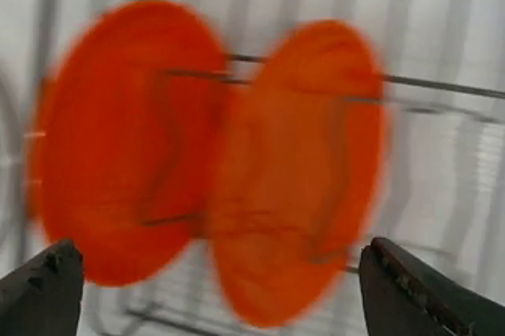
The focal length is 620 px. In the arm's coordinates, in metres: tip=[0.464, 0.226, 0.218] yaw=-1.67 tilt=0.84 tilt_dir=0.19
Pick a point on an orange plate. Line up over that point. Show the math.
Orange plate: at (302, 150)
Spot straight below the gripper: (325, 187)
Error right in the picture ≈ -0.008 m
Error up in the picture ≈ 0.019 m
Picture right, in the arm's axes = (cos(yaw), sin(yaw)) = (cos(-1.67), sin(-1.67)) = (-0.099, -0.995)
Picture up, in the arm's axes = (-sin(yaw), cos(yaw)) = (0.995, -0.099)
Move = error right · picture right + error up · picture up = -0.008 · (-0.099, -0.995) + 0.019 · (0.995, -0.099) = (0.020, 0.006) m
New position = tip + move = (0.464, 0.226) + (0.020, 0.006) = (0.484, 0.232) m
Distance to move = √(0.020² + 0.006²) = 0.021 m
Lined up already (within 0.02 m)? 0.021 ≥ 0.02, so no
